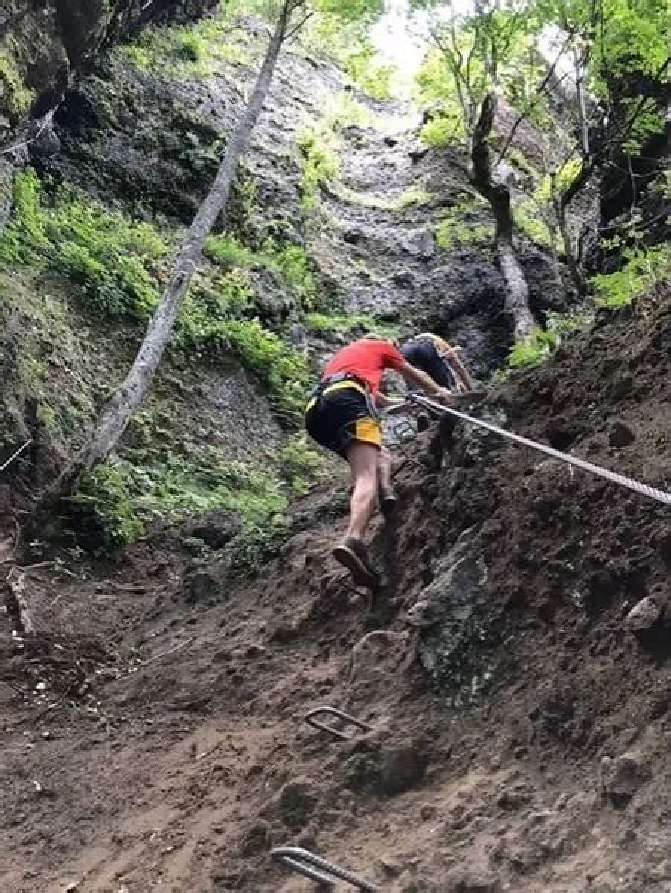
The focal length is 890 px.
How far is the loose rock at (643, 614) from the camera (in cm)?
362.1
